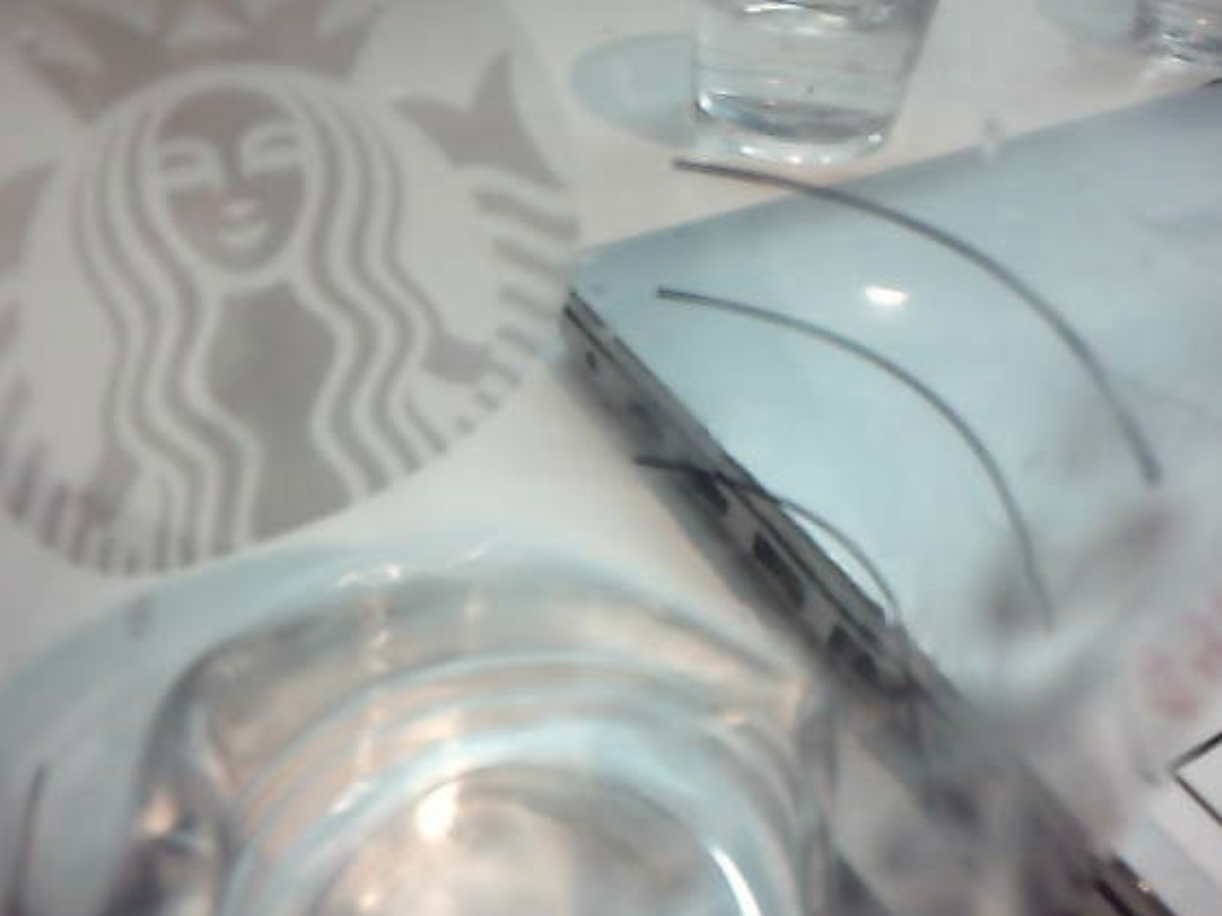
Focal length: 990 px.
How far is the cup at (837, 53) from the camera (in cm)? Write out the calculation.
Physical size ≈ 6.1 cm
Edges: (696, 53), (917, 53)
Size in pixels = 917 - 696 = 221 px
Distance from the camera = focal length × physical size / size in pixels = 990 × 6.1 / 221 = 27.3 cm
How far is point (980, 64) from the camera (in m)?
0.38
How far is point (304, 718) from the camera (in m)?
0.15
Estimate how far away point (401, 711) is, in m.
0.15
